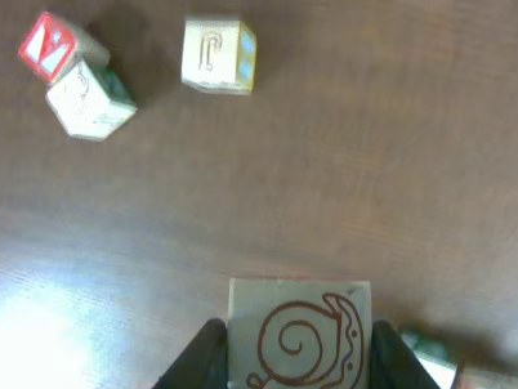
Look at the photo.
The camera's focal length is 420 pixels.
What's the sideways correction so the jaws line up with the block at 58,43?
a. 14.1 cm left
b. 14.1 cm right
a
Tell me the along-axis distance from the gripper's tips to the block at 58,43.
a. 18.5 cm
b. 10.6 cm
a
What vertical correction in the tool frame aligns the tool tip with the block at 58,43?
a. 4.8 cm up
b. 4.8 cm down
a
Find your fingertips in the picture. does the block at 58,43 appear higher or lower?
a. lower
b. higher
b
